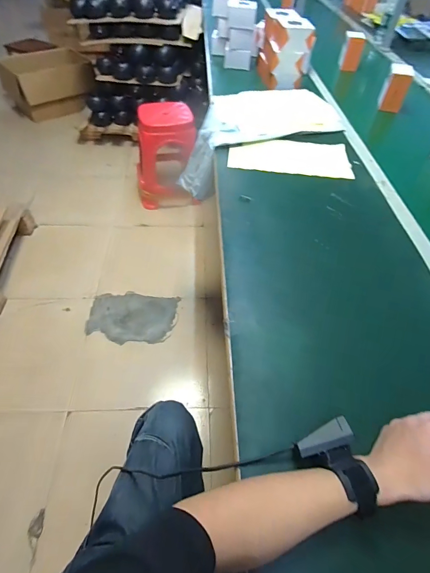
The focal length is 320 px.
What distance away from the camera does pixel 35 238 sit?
156.7cm

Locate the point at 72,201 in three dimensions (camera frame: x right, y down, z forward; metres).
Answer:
(-0.789, -0.469, 1.751)

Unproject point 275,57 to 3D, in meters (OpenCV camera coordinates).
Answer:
(0.192, -0.732, 1.009)

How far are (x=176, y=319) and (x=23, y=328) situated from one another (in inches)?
23.88

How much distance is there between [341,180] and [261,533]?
2.393 feet

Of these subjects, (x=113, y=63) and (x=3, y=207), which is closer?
(x=3, y=207)

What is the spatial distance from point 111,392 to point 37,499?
34.8 cm

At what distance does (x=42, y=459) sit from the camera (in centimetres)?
98.3

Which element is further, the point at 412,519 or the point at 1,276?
the point at 1,276

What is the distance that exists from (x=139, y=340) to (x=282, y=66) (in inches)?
42.51

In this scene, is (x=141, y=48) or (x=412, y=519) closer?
(x=412, y=519)

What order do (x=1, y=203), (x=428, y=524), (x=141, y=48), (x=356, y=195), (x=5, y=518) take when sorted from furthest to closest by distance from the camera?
(x=141, y=48), (x=1, y=203), (x=5, y=518), (x=356, y=195), (x=428, y=524)

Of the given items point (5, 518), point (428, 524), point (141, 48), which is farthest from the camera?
point (141, 48)

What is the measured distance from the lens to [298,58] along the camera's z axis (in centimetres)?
98.8

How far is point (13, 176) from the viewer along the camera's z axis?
5.822 ft

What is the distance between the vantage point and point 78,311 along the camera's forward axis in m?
1.32

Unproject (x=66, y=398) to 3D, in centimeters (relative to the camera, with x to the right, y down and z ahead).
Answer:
(-51.4, 38.8, 109.6)

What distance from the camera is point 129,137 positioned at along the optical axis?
2.06 meters

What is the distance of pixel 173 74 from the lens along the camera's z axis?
1870 mm

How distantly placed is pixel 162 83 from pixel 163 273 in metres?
1.23

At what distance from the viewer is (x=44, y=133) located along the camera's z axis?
2.13 meters

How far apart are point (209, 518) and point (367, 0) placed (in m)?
2.45

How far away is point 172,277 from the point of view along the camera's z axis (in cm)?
143.7
